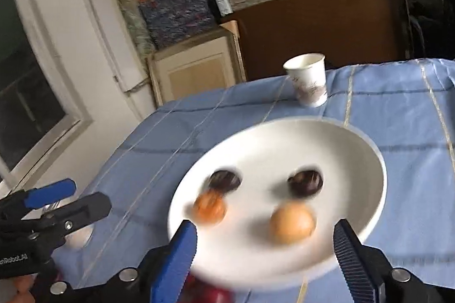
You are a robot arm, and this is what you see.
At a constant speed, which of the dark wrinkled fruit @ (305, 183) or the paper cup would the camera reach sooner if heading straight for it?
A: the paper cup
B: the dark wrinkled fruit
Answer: B: the dark wrinkled fruit
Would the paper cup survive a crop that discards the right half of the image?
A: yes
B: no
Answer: B: no
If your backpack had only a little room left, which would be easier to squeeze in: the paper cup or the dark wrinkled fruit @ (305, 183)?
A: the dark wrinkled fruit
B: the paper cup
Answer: A: the dark wrinkled fruit
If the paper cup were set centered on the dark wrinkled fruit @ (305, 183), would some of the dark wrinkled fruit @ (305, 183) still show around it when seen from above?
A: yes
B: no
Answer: B: no
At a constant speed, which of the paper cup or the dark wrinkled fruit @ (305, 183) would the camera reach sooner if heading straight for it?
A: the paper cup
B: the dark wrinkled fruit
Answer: B: the dark wrinkled fruit
